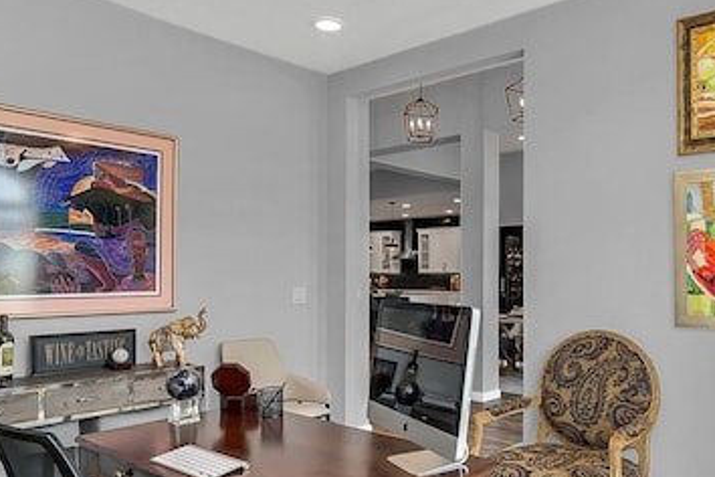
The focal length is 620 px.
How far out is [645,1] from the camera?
313cm

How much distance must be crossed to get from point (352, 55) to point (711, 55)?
2468 mm

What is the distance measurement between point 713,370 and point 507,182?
6.41 m

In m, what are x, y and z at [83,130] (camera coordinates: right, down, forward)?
(-1.50, -0.59, 3.77)

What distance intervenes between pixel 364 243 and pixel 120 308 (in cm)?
190

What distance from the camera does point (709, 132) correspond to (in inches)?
112

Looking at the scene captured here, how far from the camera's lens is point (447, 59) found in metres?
4.15

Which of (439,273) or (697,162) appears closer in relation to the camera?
(697,162)

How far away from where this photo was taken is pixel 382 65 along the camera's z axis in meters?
4.63

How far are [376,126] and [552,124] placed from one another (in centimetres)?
359

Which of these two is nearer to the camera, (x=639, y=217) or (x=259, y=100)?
(x=639, y=217)

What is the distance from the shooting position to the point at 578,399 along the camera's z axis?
306cm

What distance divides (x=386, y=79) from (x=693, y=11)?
7.15 ft

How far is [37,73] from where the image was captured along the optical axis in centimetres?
363

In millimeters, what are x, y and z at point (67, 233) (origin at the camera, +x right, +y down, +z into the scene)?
(-1565, -16, 3672)

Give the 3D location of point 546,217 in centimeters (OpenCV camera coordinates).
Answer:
(110, -12, 349)

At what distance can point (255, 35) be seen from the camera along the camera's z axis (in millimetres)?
4267

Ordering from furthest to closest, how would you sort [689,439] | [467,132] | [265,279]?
[467,132] > [265,279] > [689,439]

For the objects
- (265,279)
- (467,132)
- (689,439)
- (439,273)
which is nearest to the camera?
(689,439)

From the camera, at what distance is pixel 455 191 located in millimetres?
10262

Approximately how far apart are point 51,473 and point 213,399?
2753 millimetres

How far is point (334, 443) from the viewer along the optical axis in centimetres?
223

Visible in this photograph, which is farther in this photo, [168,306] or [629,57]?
[168,306]
